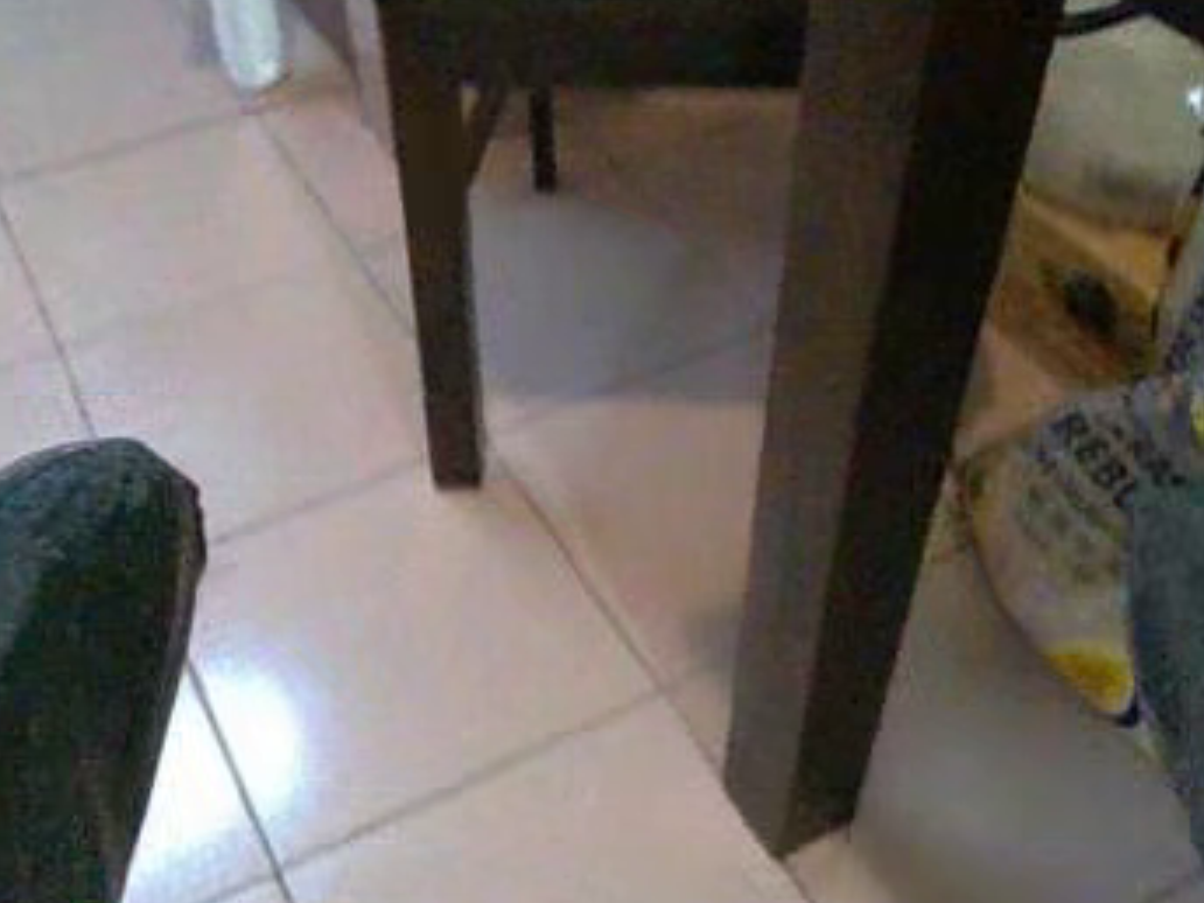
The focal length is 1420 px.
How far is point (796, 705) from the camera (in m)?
0.74
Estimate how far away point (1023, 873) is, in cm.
85.2
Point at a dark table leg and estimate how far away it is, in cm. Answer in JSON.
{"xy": [936, 12], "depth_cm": 43.4}
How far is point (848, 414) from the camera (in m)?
0.57
